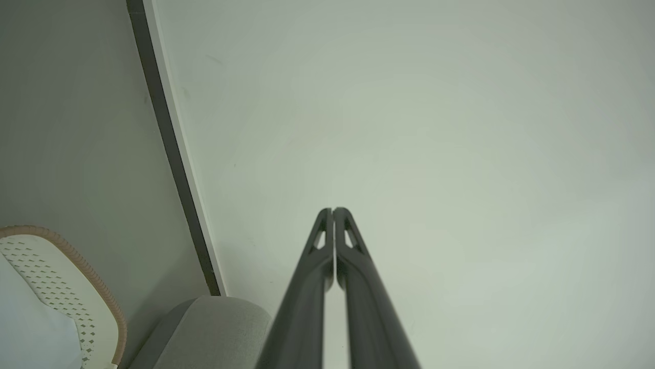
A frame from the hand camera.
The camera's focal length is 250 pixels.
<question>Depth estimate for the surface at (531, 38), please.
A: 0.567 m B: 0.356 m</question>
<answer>A</answer>
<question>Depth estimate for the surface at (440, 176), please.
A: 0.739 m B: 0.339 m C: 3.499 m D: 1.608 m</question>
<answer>A</answer>
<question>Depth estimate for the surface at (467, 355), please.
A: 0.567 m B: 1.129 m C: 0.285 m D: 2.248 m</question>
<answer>B</answer>
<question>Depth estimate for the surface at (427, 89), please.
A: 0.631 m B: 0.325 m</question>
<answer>A</answer>
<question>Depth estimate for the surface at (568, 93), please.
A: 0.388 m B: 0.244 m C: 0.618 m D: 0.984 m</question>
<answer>C</answer>
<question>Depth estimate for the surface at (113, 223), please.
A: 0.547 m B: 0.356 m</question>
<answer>A</answer>
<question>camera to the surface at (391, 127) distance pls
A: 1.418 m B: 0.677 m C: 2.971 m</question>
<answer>B</answer>
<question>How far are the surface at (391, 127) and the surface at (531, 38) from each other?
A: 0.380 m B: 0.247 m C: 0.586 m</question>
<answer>A</answer>
